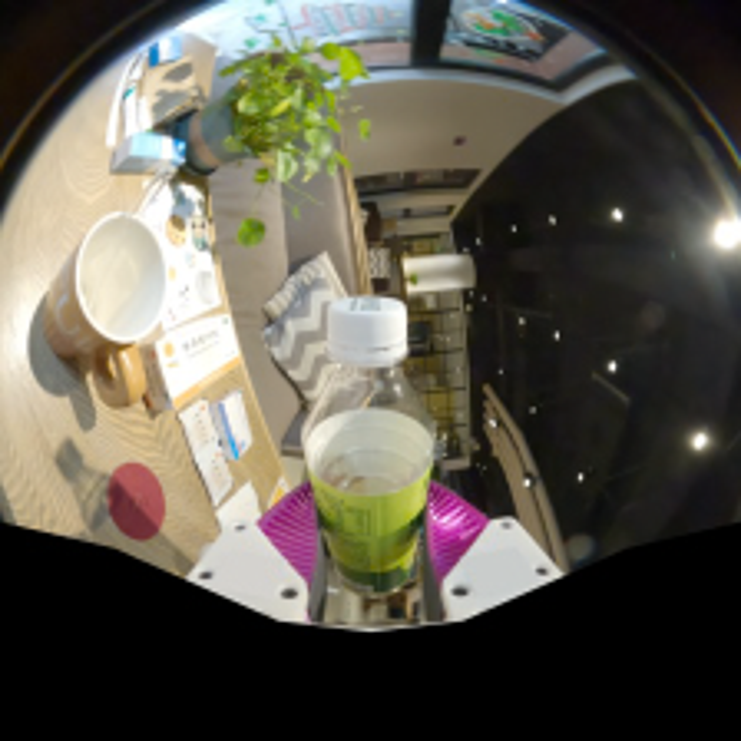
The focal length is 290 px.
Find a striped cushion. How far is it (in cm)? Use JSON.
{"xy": [296, 342], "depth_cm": 109.2}
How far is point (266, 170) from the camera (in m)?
0.338
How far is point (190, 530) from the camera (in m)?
0.272
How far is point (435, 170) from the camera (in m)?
2.953
